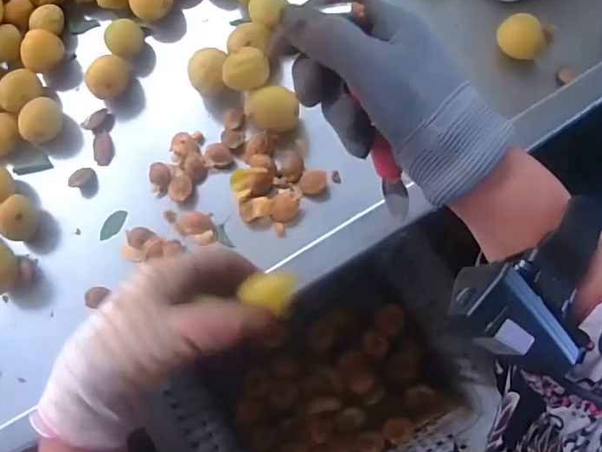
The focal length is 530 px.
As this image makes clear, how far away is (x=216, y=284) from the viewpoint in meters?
0.301

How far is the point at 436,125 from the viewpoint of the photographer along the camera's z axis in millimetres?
226

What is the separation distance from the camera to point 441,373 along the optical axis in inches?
28.03

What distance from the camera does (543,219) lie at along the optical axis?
23.4cm

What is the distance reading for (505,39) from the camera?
426 mm

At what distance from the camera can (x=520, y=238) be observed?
0.801ft

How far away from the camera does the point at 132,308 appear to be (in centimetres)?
27.4

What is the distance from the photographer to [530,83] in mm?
445

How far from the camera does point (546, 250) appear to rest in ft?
0.761
